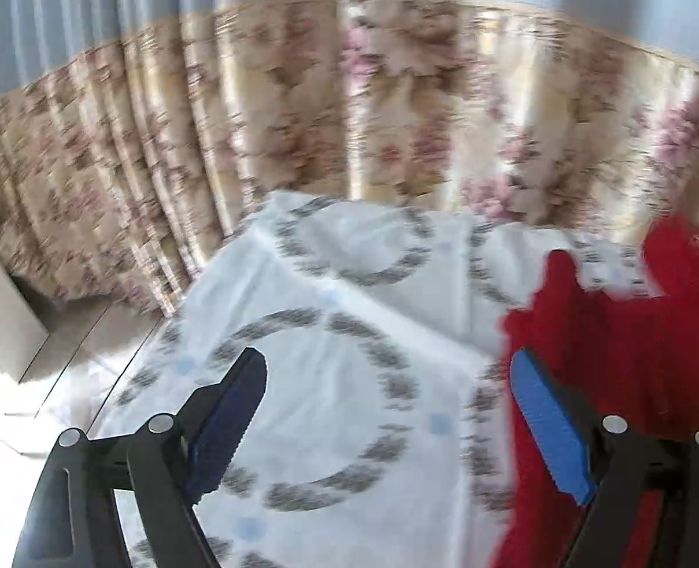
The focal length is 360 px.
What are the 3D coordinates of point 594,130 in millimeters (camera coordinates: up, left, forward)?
(231, -370, 414)

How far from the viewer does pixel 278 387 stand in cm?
25.5

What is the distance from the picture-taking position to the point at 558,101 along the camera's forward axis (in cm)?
35.1

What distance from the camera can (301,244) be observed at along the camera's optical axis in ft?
1.175

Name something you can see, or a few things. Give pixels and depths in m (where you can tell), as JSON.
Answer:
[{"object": "white cloth", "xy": [327, 351], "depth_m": 0.276}, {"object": "pleated curtain", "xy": [385, 91], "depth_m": 0.453}, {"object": "red garment", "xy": [645, 362]}]

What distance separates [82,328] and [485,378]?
5.064 ft

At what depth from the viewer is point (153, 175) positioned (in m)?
0.662

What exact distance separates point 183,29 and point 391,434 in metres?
0.628

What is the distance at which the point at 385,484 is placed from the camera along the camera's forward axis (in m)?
0.199

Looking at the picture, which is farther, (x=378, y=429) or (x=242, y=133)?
(x=242, y=133)

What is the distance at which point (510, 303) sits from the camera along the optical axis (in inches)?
11.78

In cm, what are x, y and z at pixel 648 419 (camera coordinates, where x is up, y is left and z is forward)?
(-10.3, -20.7, 17.3)

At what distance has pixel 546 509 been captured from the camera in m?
0.152

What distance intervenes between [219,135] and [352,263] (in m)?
0.391

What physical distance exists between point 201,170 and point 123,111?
0.225 metres

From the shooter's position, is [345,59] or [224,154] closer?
[345,59]

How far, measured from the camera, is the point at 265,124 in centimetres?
50.8

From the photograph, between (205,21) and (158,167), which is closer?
(205,21)
